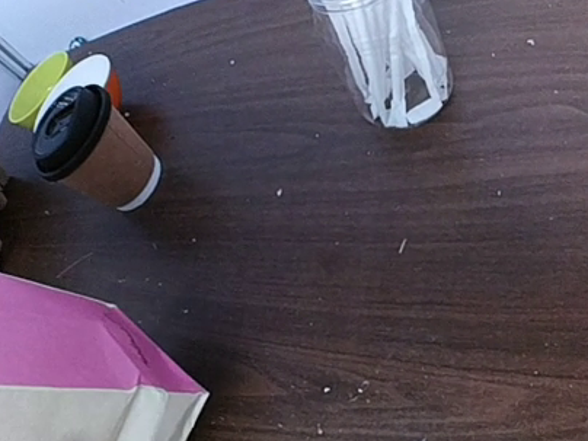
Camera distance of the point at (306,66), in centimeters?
Around 42.3 centimeters
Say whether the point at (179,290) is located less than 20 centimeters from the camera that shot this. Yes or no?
No
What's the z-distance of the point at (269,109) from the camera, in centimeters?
Around 41.7 centimeters
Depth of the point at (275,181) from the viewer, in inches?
Around 14.8 inches
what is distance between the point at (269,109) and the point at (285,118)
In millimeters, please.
Around 23 millimeters
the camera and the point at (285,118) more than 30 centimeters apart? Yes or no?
Yes
